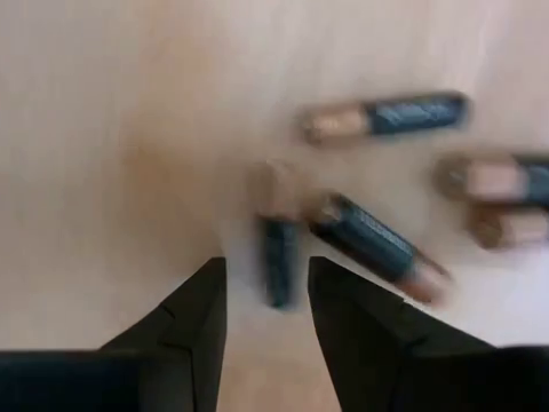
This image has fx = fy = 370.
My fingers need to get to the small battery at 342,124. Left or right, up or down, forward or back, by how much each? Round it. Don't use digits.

Right two centimetres; up four centimetres; back zero centimetres

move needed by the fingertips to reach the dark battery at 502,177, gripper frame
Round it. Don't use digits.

Right six centimetres; up three centimetres; back zero centimetres

